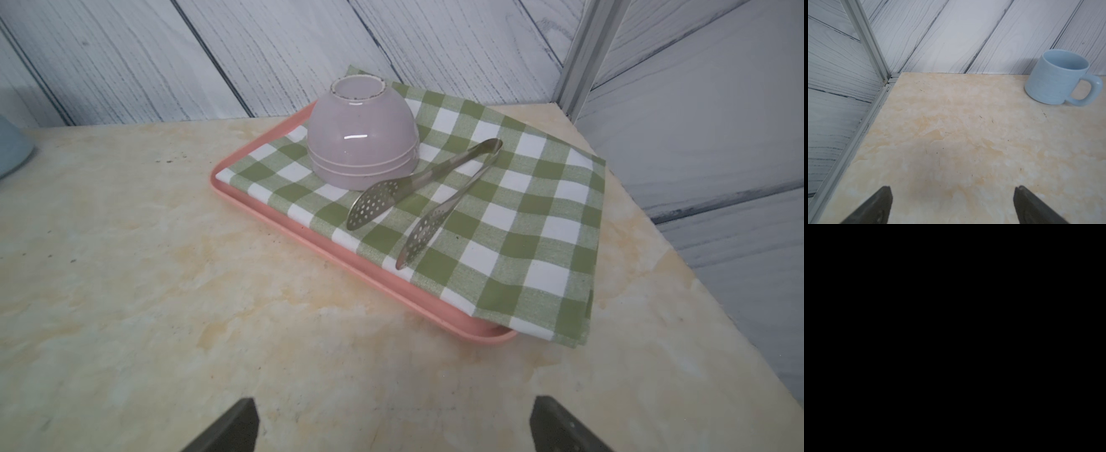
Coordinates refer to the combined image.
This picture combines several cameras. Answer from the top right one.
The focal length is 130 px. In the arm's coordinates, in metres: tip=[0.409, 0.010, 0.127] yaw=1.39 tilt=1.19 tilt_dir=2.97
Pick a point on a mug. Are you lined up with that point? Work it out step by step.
Mug: pixel (1058, 78)
Where the gripper would land, going straight down: (951, 211)
Offset right in the picture ≈ 0.232 m
Offset up in the picture ≈ 0.207 m
Picture right, in the arm's axes = (cos(yaw), sin(yaw)) = (cos(1.39), sin(1.39)) = (0.180, 0.984)
Picture up, in the arm's axes = (-sin(yaw), cos(yaw)) = (-0.984, 0.180)
Move = offset right * picture right + offset up * picture up = 0.232 * (0.180, 0.984) + 0.207 * (-0.984, 0.180) = (-0.162, 0.266) m
Goal = tip + move = (0.409, 0.010) + (-0.162, 0.266) = (0.247, 0.276) m
Distance to move = sqrt((-0.162)^2 + 0.266^2) = 0.311 m
Lined up (within 0.02 m)? 0.311 >= 0.02, so no
